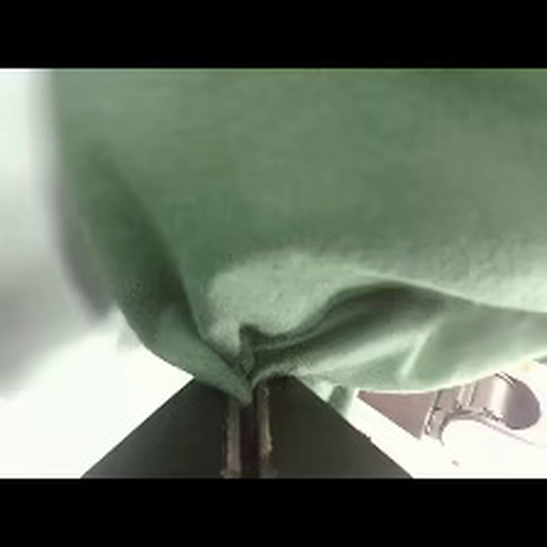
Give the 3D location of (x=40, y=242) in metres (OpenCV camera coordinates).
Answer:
(-0.047, -0.009, 0.127)

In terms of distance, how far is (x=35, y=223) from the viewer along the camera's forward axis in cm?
12.4

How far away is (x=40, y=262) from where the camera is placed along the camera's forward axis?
129 millimetres

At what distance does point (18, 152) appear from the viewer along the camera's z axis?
0.378ft

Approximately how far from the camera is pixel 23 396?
5.57 inches

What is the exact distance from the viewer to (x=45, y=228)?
0.13 m

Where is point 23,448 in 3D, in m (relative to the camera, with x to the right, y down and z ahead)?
(-0.059, 0.042, 0.148)

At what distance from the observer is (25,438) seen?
0.15m

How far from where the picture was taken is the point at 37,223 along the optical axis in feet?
0.41

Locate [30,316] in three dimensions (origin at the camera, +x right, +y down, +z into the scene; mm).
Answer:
(-51, 8, 134)

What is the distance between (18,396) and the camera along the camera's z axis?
0.461 feet

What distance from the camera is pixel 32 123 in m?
0.12
